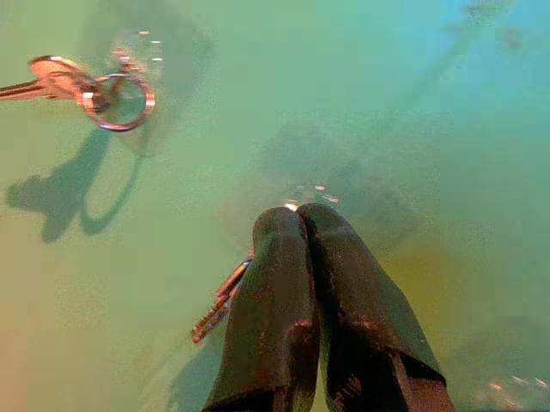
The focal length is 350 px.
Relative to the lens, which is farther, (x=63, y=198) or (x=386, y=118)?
(x=63, y=198)

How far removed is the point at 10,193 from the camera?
0.179 meters

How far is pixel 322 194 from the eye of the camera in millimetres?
119

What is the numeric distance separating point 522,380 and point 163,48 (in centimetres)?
15.9

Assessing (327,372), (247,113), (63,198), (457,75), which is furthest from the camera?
(63,198)

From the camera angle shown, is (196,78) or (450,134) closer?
(450,134)

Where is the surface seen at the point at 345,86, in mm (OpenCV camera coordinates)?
(22, -36, 108)

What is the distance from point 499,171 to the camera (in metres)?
0.095

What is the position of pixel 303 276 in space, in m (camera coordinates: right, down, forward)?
(0.005, 0.014, 0.067)

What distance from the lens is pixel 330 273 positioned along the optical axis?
6.8 centimetres

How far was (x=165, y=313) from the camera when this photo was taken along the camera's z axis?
0.512 ft

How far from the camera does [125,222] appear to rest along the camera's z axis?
15.6 centimetres

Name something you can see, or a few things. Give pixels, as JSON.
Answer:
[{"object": "key ring", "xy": [116, 99]}]

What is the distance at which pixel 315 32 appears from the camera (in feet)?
0.358

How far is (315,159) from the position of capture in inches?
4.62

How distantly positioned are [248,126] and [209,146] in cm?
1.8

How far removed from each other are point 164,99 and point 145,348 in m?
0.115

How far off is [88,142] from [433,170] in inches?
5.52
